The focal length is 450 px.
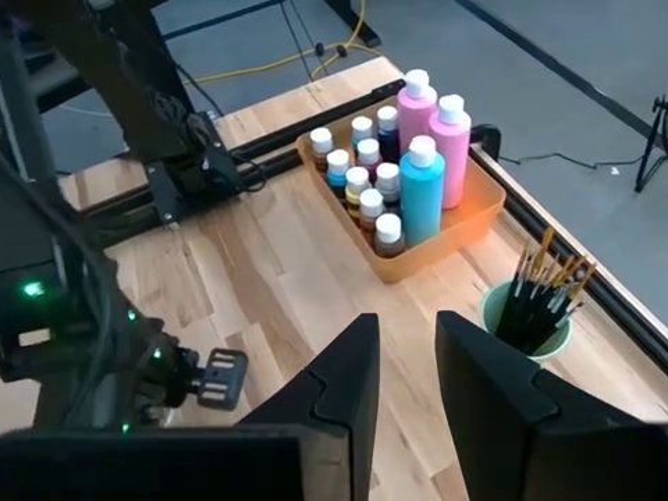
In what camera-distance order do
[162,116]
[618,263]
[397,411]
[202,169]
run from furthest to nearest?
[618,263] → [202,169] → [162,116] → [397,411]

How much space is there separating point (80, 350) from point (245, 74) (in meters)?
2.26

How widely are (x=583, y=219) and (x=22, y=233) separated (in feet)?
5.60

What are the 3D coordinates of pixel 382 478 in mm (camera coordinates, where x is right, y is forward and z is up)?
(48, 441, -225)

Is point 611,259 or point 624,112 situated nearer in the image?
point 611,259

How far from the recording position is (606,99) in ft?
6.28

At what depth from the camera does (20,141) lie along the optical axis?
11.22 inches

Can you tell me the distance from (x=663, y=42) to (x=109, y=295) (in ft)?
8.97

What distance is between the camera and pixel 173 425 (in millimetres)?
499

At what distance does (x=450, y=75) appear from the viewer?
2.15 meters

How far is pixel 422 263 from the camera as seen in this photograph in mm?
556

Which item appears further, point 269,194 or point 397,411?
point 269,194

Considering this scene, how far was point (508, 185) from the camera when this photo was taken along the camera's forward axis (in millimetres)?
606

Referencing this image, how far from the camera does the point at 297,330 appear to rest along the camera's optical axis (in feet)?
1.80

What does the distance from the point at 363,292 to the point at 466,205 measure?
19.7 cm

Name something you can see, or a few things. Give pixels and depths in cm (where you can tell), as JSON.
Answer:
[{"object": "orange tray", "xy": [462, 221]}, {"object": "blue bottle", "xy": [422, 188], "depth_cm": 48.9}]

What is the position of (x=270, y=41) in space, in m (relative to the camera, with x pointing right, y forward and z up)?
(-0.342, 2.490, 1.148)

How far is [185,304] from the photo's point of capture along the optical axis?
59.1 centimetres
